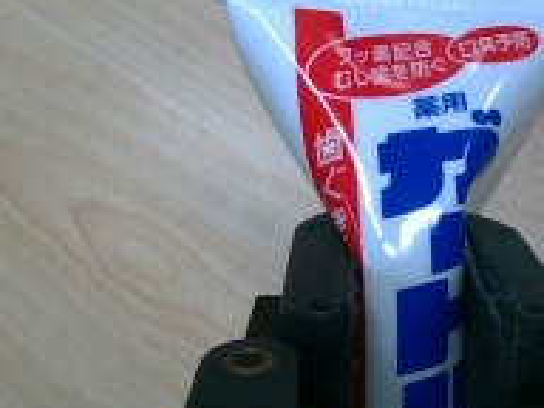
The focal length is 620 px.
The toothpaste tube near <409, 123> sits 3.4 inches from the camera.
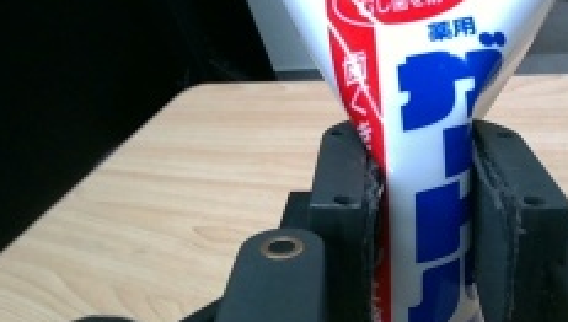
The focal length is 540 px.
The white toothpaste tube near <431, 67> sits 3.4 inches from the camera.
